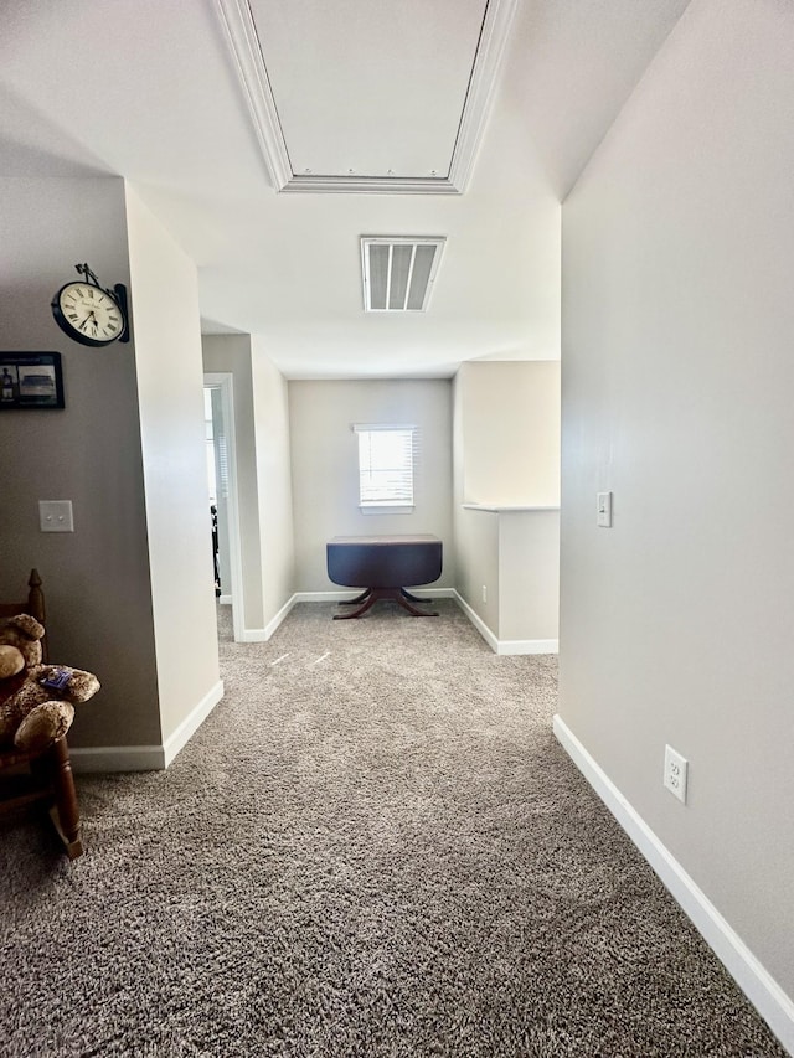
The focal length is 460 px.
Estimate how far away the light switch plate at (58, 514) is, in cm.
177.2
